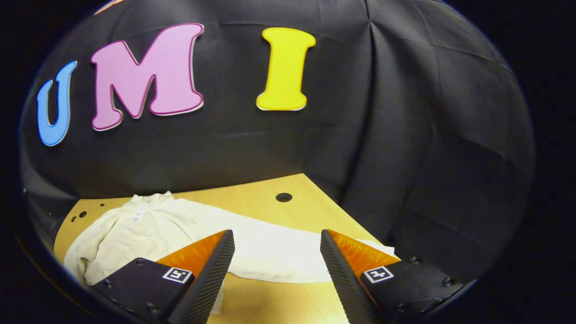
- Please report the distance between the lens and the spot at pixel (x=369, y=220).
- Looks like 68 centimeters.
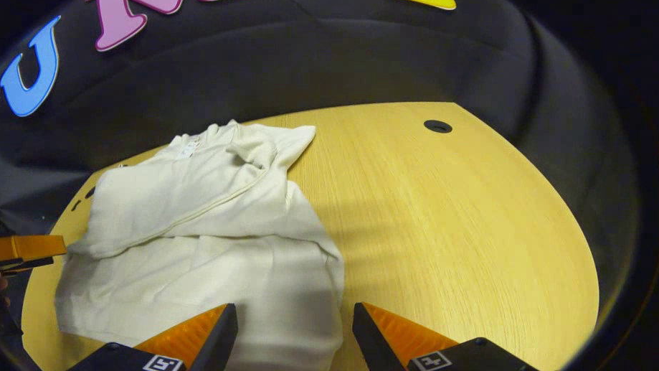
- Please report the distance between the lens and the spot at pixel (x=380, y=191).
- Looks like 28 centimeters.
